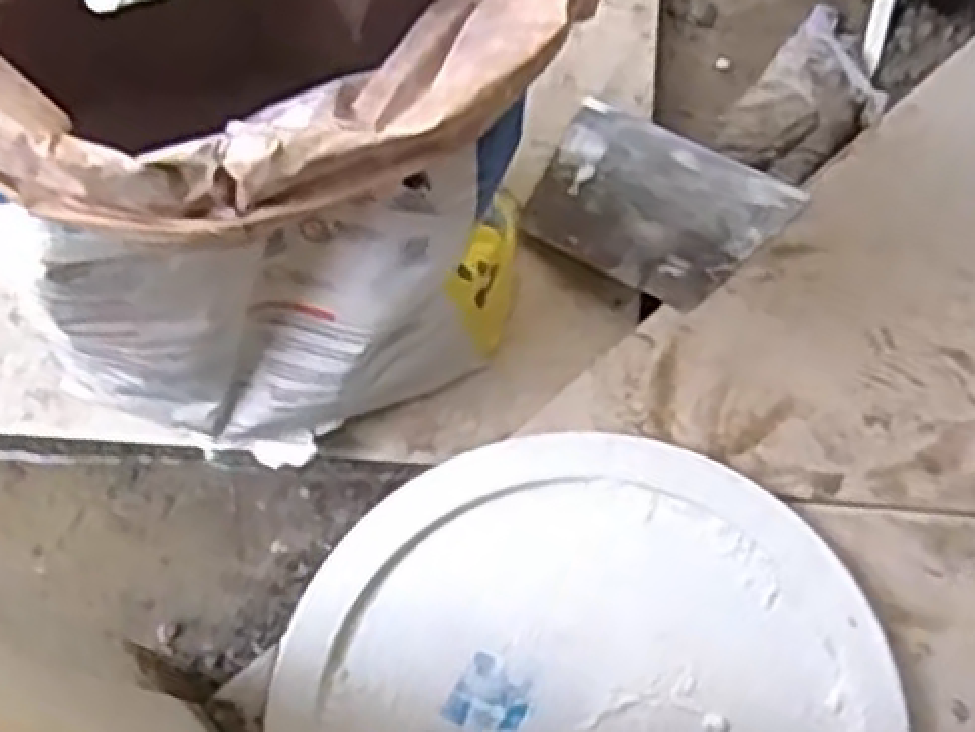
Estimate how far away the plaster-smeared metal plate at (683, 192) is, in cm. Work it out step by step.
Edge pixels: (564, 130), (782, 229)
Physical size ≈ 13.3 cm
Size in the image = √((782 - 564)² + (229 - 130)²) = 239 px
Focal length ≈ 1310 px
Distance from the camera = focal length · physical size / size in the image = 1310 · 13.3 / 239 = 72.9 cm
